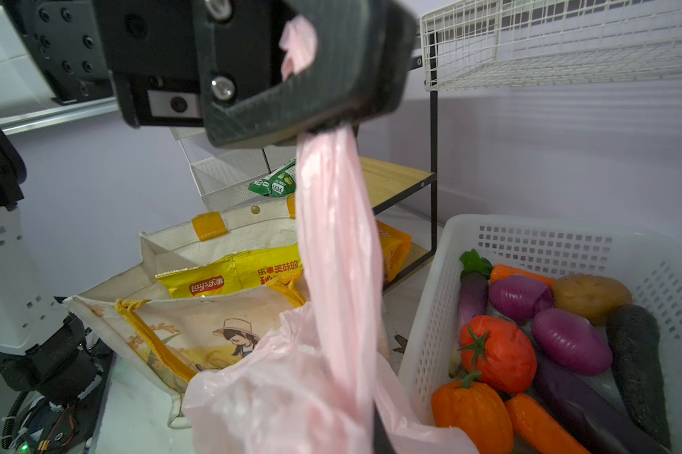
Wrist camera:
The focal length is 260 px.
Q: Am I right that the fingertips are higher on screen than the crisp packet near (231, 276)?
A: No.
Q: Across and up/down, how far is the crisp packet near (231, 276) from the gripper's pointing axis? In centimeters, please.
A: Left: 12.6 centimeters, down: 11.1 centimeters.
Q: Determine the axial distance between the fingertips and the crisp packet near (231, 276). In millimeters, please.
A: 199 millimeters.
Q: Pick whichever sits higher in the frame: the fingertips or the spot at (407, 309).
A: The spot at (407, 309).
